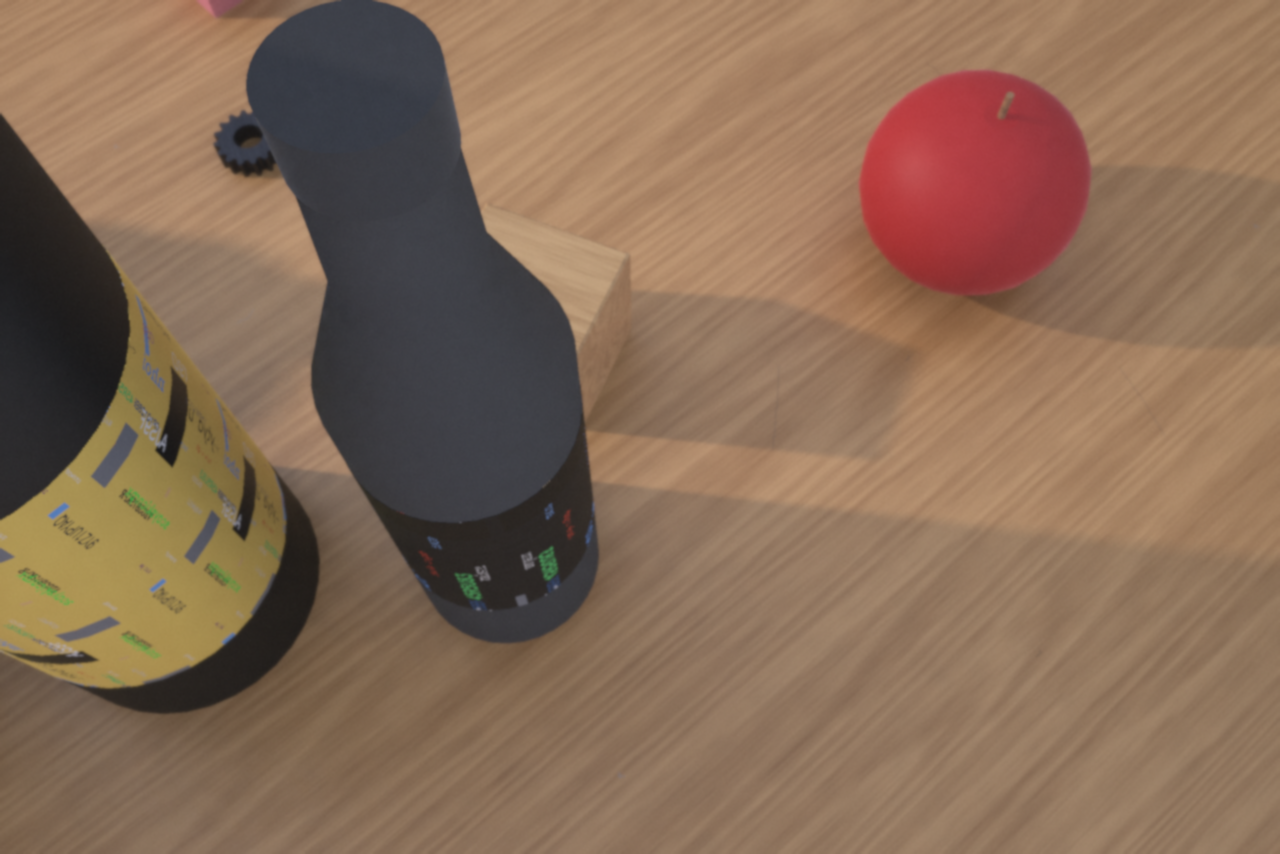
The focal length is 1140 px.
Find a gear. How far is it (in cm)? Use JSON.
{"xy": [234, 142], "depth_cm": 44.6}
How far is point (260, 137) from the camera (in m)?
0.46
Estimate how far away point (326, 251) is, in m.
0.20
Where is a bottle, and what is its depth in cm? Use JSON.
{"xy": [429, 326], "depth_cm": 21.2}
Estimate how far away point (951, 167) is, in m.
0.37
